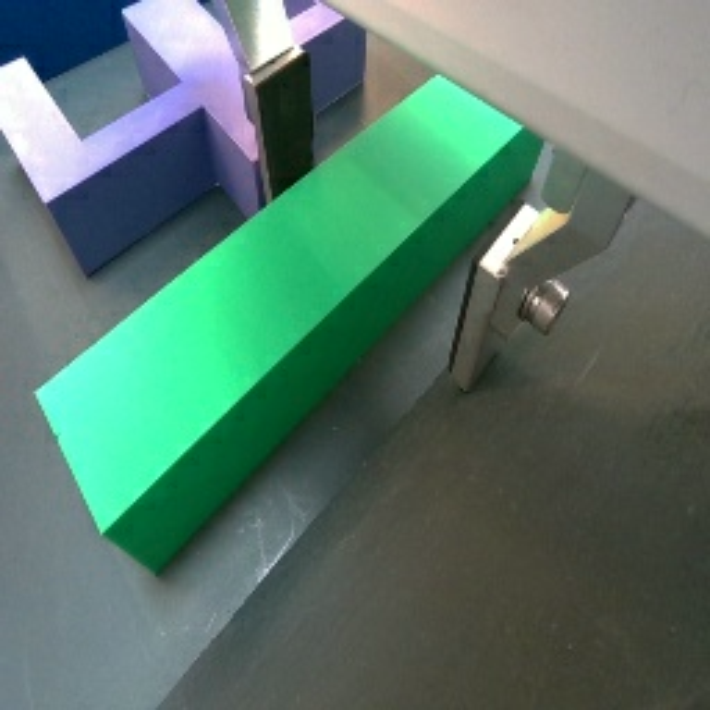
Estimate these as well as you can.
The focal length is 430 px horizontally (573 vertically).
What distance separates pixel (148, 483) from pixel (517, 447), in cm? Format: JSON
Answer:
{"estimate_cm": 8.9}
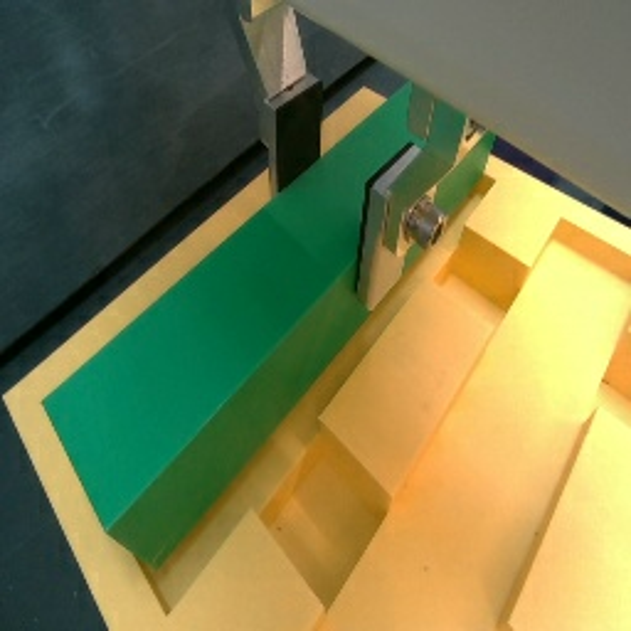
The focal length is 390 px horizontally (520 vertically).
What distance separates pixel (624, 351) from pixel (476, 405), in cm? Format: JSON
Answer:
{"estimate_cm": 6.5}
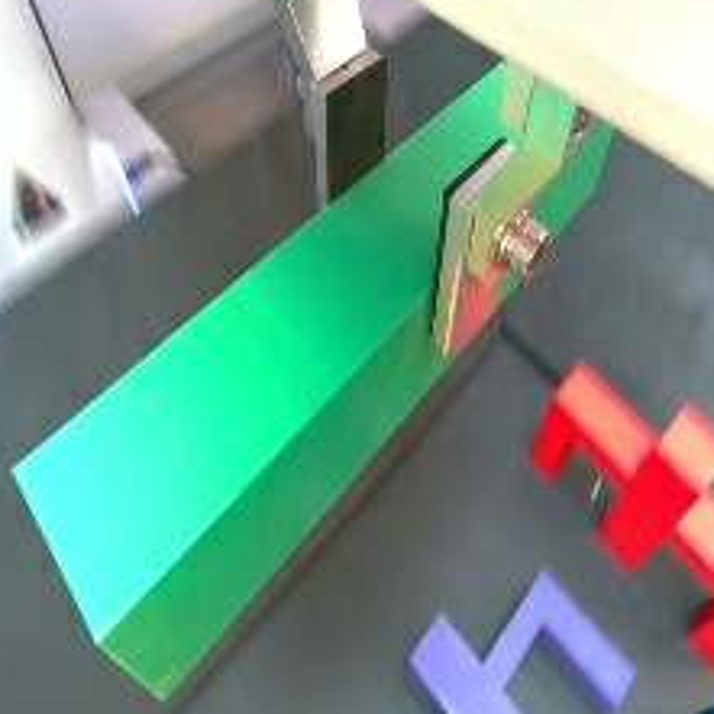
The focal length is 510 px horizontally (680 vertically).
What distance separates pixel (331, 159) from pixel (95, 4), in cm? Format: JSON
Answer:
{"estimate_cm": 67.6}
